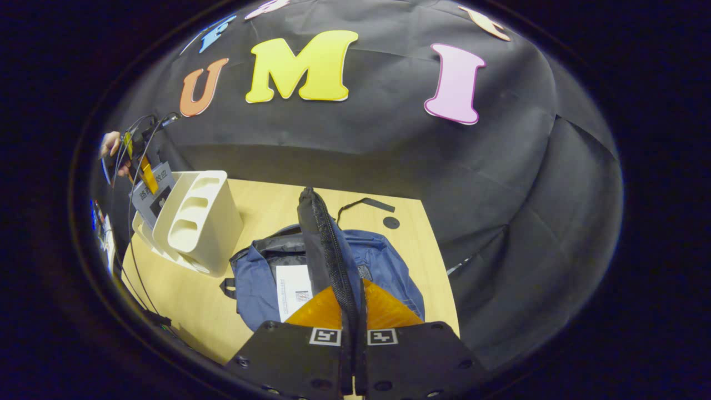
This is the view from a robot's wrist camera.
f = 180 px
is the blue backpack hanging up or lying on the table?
the blue backpack is lying on the table.

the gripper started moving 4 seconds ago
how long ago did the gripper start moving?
it started moving 4 seconds ago.

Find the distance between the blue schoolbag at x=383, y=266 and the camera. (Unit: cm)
The blue schoolbag at x=383, y=266 sits about 41.3 cm away.

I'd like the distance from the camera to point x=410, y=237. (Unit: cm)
Around 54.3 cm.

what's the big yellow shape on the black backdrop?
it's a letter m.

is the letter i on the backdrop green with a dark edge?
no, the i is pink

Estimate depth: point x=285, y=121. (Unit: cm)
Depth: 48.9 cm.

